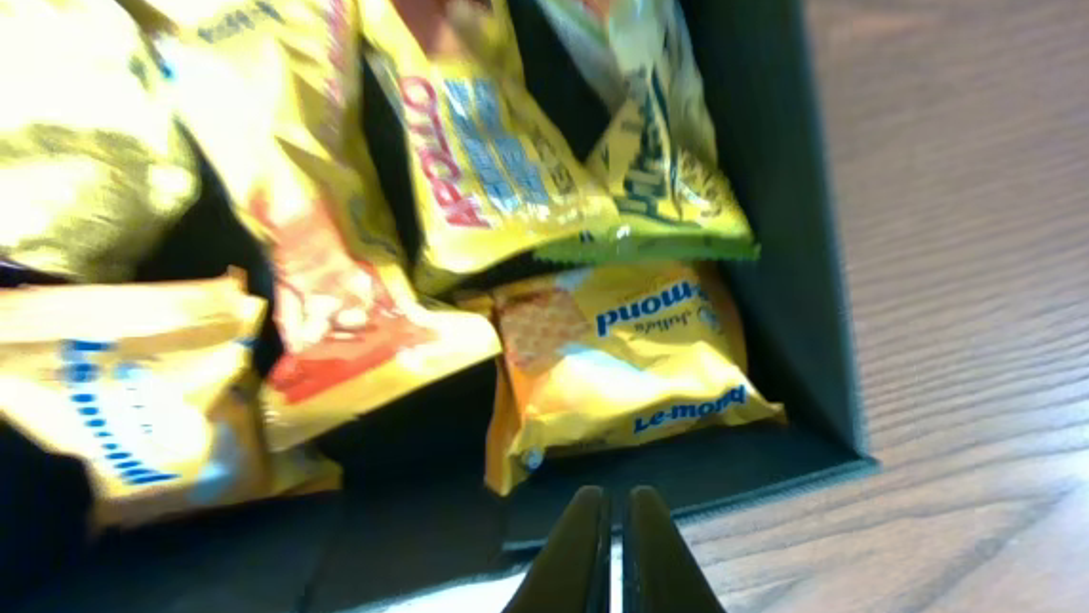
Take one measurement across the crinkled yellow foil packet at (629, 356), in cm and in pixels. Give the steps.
Real size: about 6.4 cm
Endpoints: (496, 392), (741, 327)
Apparent size = sqrt((741 - 496)^2 + (392 - 327)^2) = 253 px
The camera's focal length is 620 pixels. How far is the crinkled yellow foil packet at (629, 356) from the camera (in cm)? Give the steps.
Depth = focal length * real size / apparent size = 620 * 6.4 / 253 = 15.7 cm
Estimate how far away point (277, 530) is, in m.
0.154
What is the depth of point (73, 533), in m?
0.159
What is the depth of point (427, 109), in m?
0.144
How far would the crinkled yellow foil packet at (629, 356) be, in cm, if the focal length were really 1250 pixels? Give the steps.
Depth = focal length * real size / apparent size = 1250 * 6.4 / 253 = 31.6 cm
